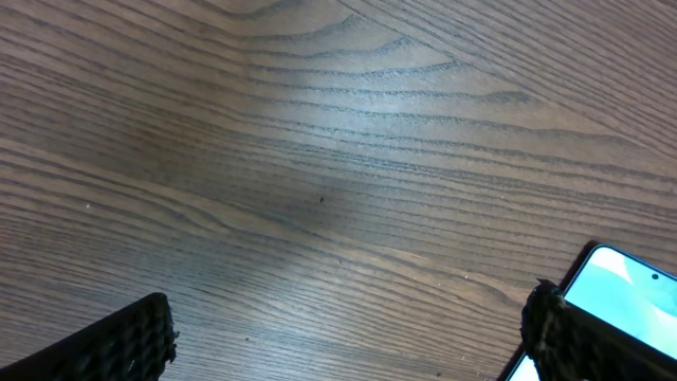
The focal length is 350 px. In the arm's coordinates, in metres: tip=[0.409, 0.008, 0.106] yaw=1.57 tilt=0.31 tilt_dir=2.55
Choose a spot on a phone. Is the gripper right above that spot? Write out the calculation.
Phone: pixel (615, 286)
Spot straight below the gripper: (305, 211)
Gap right in the picture ≈ 0.218 m
Gap up in the picture ≈ -0.061 m
Picture right, in the arm's axes = (cos(yaw), sin(yaw)) = (cos(1.57), sin(1.57)) = (0.001, 1.000)
Picture up, in the arm's axes = (-sin(yaw), cos(yaw)) = (-1.000, 0.001)
Move = gap right × picture right + gap up × picture up = 0.218 × (0.001, 1.000) + (-0.061) × (-1.000, 0.001) = (0.061, 0.218) m
Goal = tip + move = (0.409, 0.008) + (0.061, 0.218) = (0.470, 0.226) m
Distance to move = √(0.061² + 0.218²) = 0.226 m
Lined up (within 0.02 m)? 0.226 ≥ 0.02, so no
